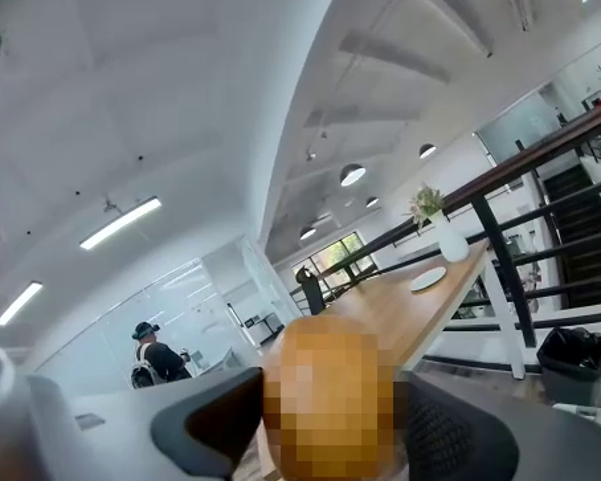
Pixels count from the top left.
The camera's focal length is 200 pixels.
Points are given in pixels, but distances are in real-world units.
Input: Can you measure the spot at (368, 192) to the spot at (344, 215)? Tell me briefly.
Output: 1.21 metres
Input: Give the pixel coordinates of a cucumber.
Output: I can't find the cucumber in this picture.
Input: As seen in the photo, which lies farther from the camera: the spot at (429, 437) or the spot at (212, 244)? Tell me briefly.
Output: the spot at (212, 244)
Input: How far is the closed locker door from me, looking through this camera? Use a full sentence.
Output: This image doesn't seem to have a closed locker door in it.
